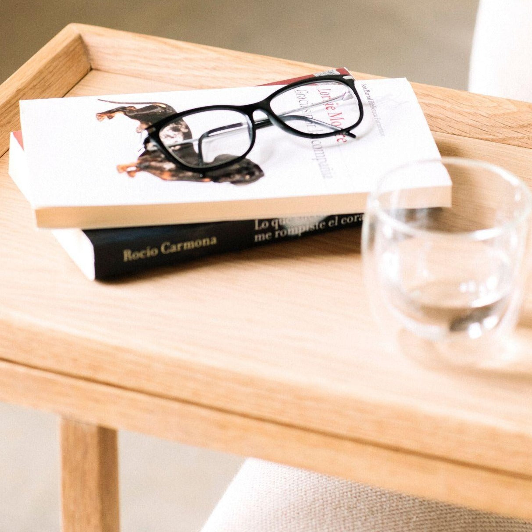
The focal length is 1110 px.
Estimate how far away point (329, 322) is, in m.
0.56
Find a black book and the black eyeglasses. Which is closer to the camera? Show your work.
Black book: at (171, 238), depth ≈ 57.8 cm
Black eyeglasses: at (240, 125), depth ≈ 64.4 cm
Compare the depths: 57.8 < 64.4
Answer: black book
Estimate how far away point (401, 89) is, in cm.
68.6
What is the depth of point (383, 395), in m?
0.52
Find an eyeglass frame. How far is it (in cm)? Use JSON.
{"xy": [254, 123], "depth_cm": 64.0}
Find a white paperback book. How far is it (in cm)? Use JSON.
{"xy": [285, 161], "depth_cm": 61.3}
